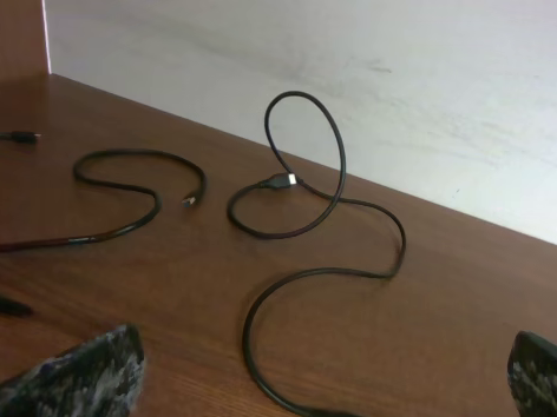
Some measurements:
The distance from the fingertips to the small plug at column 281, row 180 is 44.0 centimetres.
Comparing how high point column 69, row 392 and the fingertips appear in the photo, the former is lower.
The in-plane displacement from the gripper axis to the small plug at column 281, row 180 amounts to 7.2 centimetres to the left and 11.9 centimetres down.
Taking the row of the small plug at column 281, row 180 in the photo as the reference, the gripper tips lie below it.
